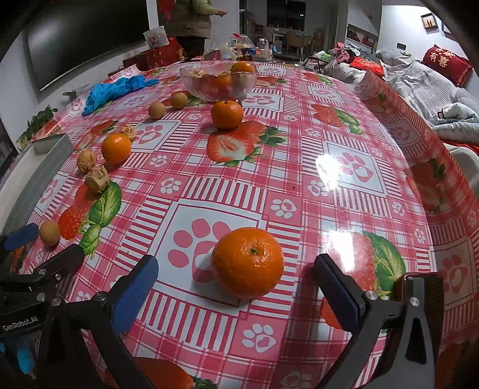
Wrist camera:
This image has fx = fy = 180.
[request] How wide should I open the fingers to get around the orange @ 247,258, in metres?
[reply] 0.036 metres
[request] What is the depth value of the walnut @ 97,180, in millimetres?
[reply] 138 millimetres
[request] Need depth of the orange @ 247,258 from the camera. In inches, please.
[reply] 3.3 inches
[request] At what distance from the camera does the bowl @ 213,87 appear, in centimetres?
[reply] 22.7 centimetres
